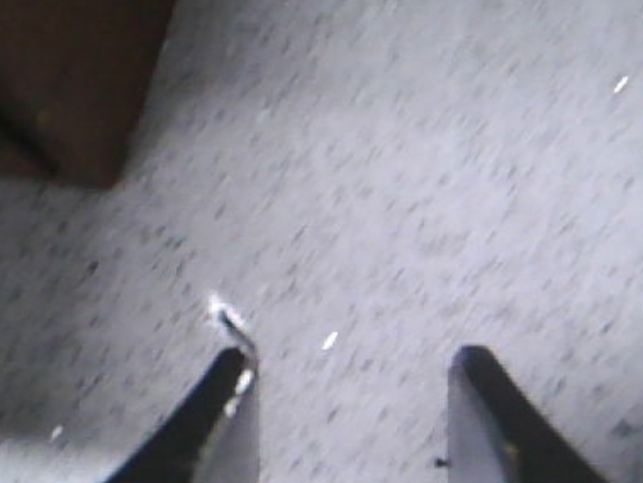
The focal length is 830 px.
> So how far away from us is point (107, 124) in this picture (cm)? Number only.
25.7
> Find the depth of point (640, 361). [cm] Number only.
23.6
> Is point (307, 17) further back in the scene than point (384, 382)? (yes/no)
Yes
